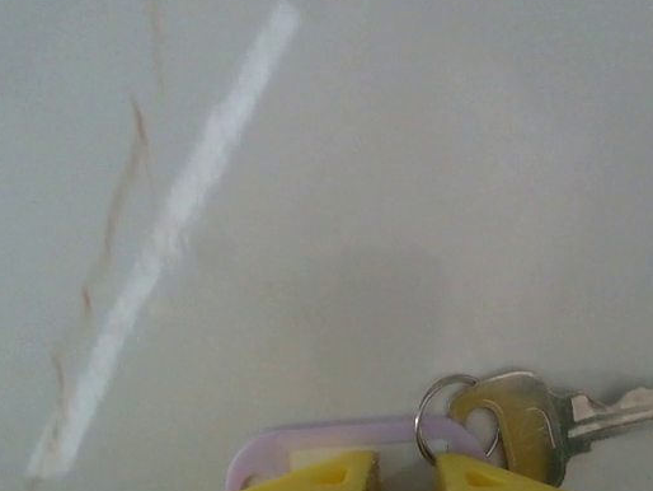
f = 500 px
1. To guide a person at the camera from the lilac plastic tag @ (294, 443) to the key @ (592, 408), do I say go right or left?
right
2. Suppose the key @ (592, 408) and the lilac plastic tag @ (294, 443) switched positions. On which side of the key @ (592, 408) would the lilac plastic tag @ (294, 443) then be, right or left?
right
